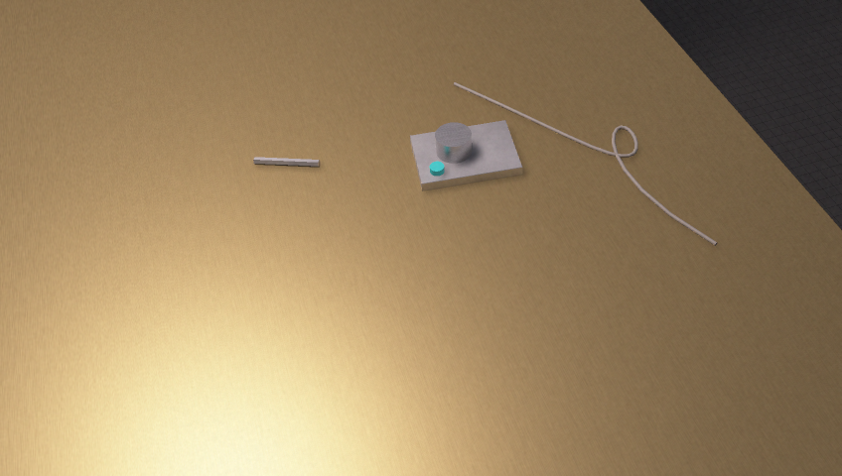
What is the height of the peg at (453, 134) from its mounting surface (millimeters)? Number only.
24
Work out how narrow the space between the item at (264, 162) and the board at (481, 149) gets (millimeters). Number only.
103
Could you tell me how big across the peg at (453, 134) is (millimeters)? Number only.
39
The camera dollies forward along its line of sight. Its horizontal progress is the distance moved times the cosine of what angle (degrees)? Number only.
48
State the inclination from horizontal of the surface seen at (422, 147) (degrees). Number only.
0
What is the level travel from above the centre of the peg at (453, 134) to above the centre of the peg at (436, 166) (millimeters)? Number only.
36
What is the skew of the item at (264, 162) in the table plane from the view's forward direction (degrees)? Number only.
78
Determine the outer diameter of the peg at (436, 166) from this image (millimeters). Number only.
16
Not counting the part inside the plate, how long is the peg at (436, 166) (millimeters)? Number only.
7
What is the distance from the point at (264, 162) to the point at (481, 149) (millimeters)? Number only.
240
